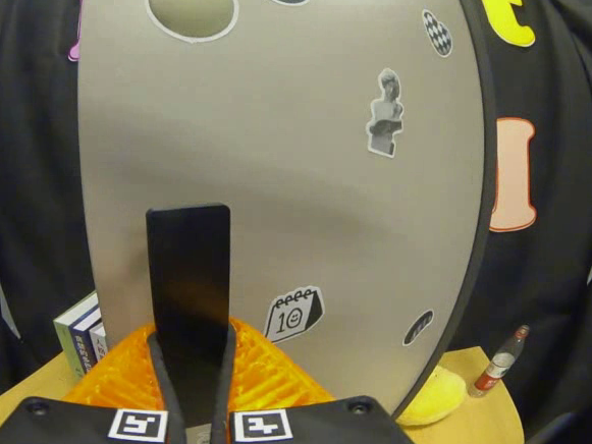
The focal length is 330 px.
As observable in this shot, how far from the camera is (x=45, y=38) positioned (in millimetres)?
548

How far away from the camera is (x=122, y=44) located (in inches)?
3.93

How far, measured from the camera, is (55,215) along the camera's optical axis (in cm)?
66.0

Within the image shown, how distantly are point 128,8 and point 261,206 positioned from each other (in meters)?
0.117

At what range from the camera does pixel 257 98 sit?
5.44 inches

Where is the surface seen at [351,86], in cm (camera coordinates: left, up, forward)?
(-3.4, 8.3, 16.8)

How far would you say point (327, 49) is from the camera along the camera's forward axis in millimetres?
154

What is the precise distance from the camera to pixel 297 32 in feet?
0.465

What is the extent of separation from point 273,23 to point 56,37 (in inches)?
32.33

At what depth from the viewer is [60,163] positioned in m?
0.635

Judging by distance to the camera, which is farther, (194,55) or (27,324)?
(27,324)

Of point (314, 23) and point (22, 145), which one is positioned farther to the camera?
point (22, 145)

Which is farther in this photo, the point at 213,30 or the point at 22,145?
the point at 22,145

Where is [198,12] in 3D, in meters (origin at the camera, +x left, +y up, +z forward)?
(0.036, 0.105, 0.114)

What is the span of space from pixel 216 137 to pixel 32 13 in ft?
3.234

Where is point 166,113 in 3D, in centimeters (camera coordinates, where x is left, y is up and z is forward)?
(4.9, 4.9, 11.7)

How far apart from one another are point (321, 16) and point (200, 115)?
9.7cm

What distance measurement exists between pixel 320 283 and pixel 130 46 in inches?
6.50

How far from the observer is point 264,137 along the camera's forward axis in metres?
0.144

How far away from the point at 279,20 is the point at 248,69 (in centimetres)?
3.8

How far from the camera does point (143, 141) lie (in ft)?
0.376
